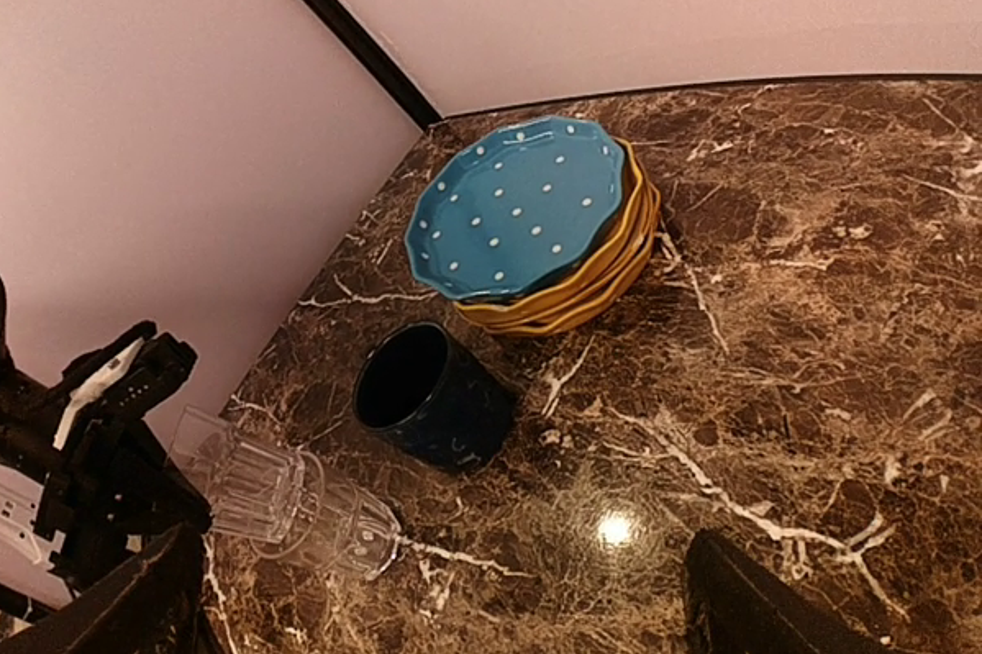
would 0.6m of forward travel leave the gripper short of the yellow plate at <484, 315>
Format: JSON

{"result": false}

The dark blue cup or the blue white-dotted plate at <520, 205> — which is the hand nearer to? Format: JSON

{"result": "dark blue cup"}

I need to center on the yellow plate at <484, 315>. Shift left or right? Format: JSON

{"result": "right"}

